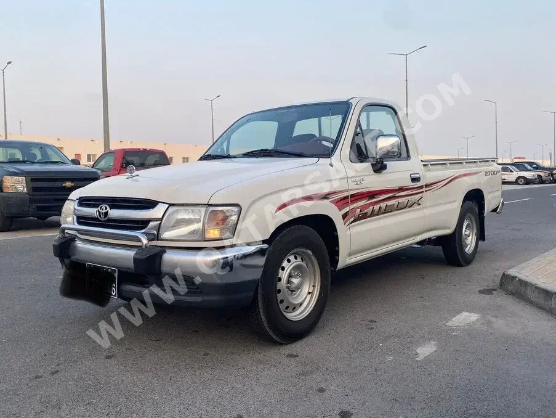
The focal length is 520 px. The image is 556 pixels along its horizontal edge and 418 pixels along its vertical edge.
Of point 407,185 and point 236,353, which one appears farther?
point 407,185

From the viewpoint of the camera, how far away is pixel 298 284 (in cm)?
387

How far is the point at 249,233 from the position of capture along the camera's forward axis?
11.1ft

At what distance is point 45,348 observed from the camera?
382cm

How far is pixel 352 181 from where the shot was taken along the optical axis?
432 cm

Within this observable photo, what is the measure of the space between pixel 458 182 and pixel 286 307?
3.23 meters

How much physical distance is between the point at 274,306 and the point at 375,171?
1.67 m

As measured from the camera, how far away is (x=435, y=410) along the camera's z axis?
9.24ft

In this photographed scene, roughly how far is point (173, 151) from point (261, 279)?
2865 inches

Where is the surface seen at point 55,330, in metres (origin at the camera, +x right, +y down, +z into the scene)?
(-1.76, 0.97, 4.19)

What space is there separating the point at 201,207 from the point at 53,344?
163 cm

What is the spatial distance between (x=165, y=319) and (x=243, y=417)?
5.91 ft

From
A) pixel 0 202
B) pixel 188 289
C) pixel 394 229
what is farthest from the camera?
pixel 0 202

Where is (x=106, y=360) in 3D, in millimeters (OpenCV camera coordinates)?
(-1154, 1024, 3556)

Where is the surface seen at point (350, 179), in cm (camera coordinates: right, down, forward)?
(60, -24, 430)

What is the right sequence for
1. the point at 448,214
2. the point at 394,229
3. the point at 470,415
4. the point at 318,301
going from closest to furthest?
the point at 470,415 → the point at 318,301 → the point at 394,229 → the point at 448,214

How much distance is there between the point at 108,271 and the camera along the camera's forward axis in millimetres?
3575

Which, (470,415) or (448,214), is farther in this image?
(448,214)

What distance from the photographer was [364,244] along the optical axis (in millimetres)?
4478

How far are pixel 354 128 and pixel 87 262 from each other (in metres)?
2.45

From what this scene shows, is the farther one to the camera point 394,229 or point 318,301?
point 394,229

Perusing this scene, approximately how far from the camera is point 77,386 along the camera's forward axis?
316 centimetres

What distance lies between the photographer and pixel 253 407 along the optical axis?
287 cm
